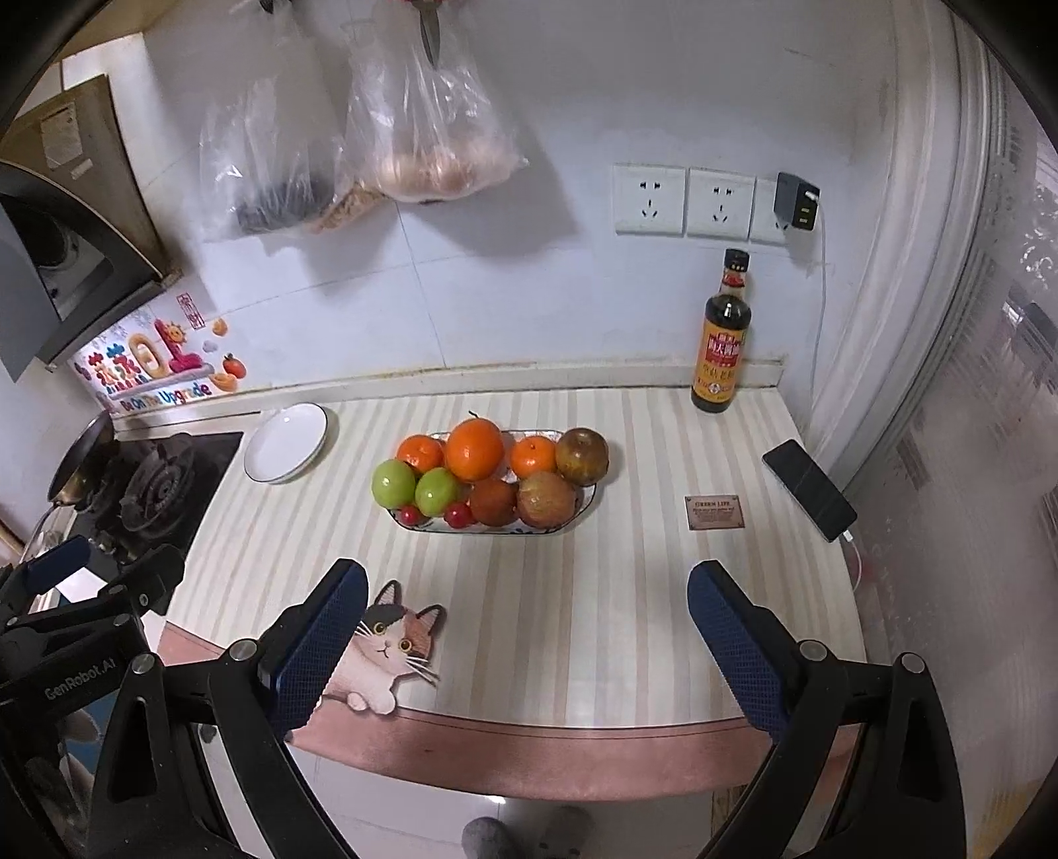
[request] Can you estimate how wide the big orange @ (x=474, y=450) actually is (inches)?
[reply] The big orange @ (x=474, y=450): about 3.0 inches.
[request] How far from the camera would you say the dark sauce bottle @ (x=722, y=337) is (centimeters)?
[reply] 47.0 centimeters, roughly.
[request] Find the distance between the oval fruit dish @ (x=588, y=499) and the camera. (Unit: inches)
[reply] 18.6 inches or so.
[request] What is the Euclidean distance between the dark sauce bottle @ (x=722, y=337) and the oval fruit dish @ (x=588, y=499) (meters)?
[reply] Somewhere around 0.270 meters.
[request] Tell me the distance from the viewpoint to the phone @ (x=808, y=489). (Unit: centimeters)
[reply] Somewhere near 45.2 centimeters.
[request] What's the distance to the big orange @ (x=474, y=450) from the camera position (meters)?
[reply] Maybe 0.486 meters.
